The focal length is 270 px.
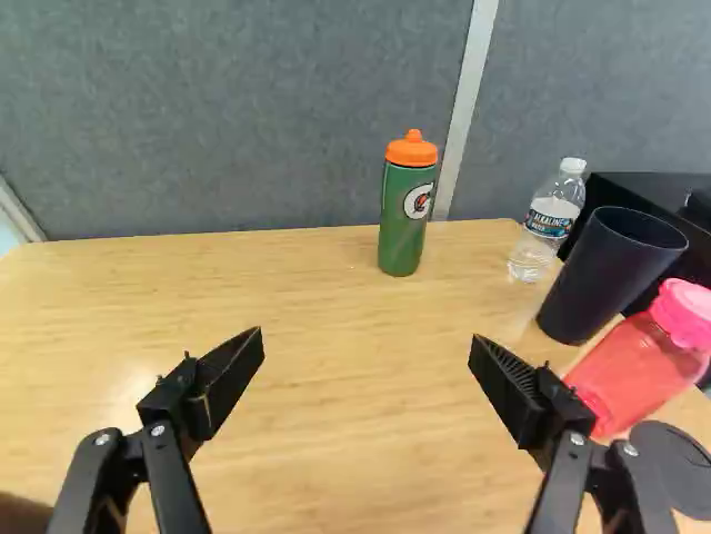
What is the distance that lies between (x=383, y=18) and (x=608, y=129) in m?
0.527

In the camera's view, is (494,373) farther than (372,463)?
No

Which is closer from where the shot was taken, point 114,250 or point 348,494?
point 348,494

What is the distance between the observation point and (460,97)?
0.484 metres

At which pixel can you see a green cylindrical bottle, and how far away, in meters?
(398, 228), 0.404 meters

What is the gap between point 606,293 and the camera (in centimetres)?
29.7

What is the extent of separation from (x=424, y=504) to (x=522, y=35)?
67.7cm

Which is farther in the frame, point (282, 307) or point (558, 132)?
point (558, 132)

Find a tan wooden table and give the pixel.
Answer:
[333, 367]

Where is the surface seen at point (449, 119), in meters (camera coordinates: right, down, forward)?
(0.162, -0.306, 0.509)

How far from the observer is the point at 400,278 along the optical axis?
18.18 inches

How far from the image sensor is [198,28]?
37.8cm

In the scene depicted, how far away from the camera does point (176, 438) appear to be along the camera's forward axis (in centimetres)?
9.9

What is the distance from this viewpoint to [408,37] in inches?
16.58

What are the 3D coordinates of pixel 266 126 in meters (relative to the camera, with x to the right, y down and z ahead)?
(-0.177, -0.272, 0.473)

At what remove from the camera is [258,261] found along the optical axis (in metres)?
0.487

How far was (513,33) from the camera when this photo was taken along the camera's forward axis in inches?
17.06

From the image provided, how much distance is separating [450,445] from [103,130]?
696 millimetres

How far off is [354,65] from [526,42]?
0.974 feet
